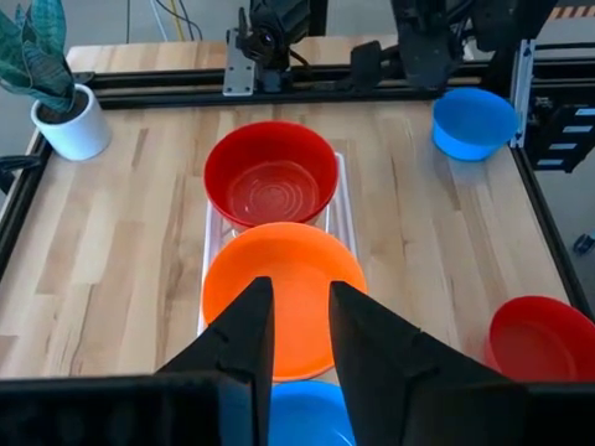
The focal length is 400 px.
**Let's figure out how wide the blue bowl at (476, 119) is.**
0.120 m, roughly.

**Estimate the distance that separates the red mini bowl at (272, 161) and the blue bowl at (476, 119).**
0.382 m

**Say which is nearer to the lens: the orange bowl at (285, 252) or the red mini bowl at (272, 161).**
Should be the orange bowl.

**Which is farther from the spot the photo was taken from, the green plant at (15, 47) or the blue bowl at (476, 119)?**
The blue bowl, I'd say.

